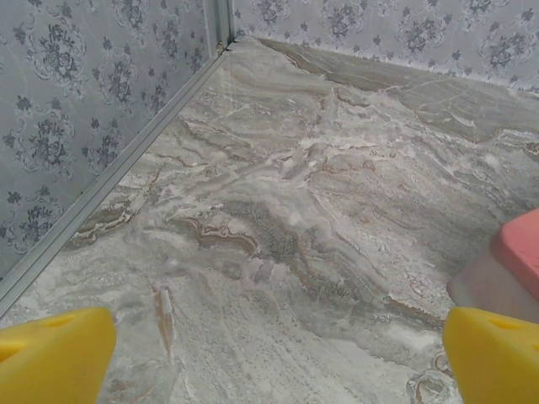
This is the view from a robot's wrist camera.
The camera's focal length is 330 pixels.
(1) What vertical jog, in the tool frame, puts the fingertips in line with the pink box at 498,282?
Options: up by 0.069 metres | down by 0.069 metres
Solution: down by 0.069 metres
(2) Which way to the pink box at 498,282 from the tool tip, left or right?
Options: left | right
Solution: right
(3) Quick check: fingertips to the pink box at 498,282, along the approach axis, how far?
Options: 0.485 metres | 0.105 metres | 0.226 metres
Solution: 0.105 metres
